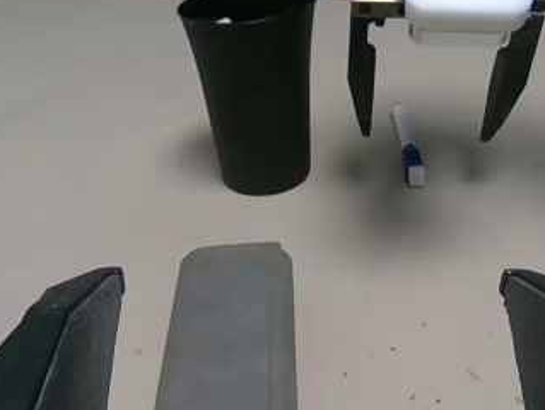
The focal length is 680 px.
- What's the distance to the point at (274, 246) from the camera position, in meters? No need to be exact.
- Around 0.33 m
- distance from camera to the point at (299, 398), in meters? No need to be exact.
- Around 0.29 m
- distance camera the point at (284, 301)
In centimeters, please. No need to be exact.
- Around 31 cm
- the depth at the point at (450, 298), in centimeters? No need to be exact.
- Around 33 cm
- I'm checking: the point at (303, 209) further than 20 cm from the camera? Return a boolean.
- True
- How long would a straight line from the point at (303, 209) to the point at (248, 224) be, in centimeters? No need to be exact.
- Around 4 cm
